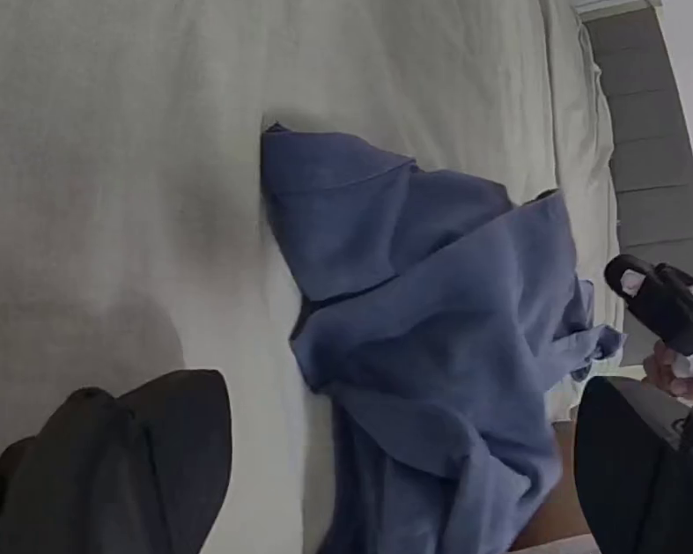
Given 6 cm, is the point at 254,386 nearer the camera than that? No
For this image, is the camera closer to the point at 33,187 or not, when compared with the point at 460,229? Yes
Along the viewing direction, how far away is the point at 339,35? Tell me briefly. 18.4 cm, roughly.
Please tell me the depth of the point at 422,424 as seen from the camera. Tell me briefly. 15.6 cm from the camera.
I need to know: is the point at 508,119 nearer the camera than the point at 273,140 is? No
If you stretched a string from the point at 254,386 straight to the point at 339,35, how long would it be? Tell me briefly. Around 13.6 cm.
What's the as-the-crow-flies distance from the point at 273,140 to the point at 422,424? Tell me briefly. Approximately 10.0 cm.
